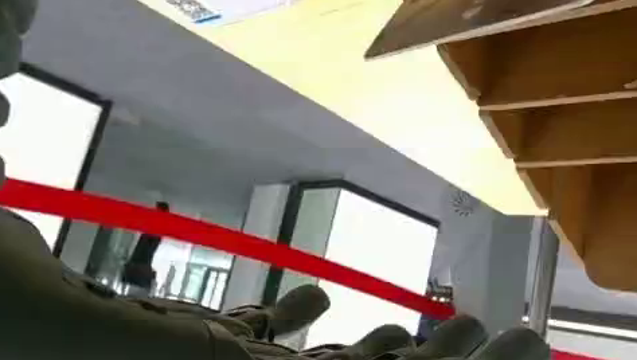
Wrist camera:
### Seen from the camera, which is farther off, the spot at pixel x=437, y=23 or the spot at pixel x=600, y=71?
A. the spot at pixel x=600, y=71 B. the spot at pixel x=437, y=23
A.

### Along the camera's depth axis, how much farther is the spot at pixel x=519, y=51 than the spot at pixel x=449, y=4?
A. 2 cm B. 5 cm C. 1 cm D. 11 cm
B.

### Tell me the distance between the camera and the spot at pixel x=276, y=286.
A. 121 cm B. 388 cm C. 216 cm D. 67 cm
B.

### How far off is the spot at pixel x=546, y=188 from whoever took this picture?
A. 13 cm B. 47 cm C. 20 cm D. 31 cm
C.

